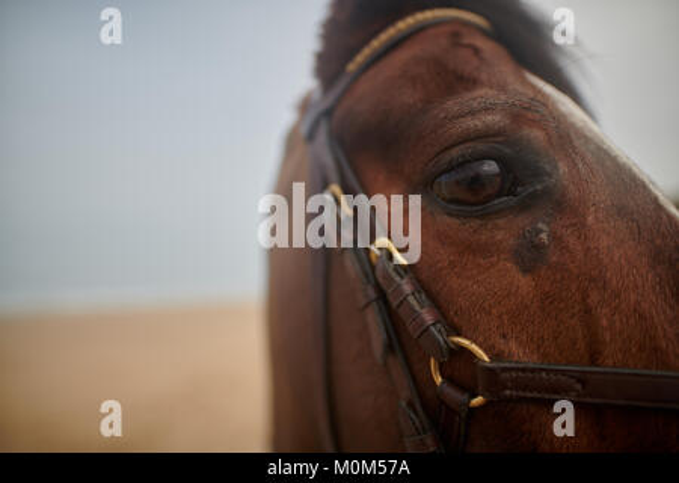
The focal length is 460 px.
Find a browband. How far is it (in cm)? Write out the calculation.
Position in the image: (376, 53)
Opposite edges: (302, 119), (459, 9)
Span in the image = √((459 − 302)² + (119 − 9)²) = 192 px
True span ≈ 13.0 cm
Distance = focal length × true span / span in the image = 460 × 13.0 / 192 = 31.1 cm
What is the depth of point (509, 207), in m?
0.239
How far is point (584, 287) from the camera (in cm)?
21.9
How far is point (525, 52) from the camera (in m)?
0.294
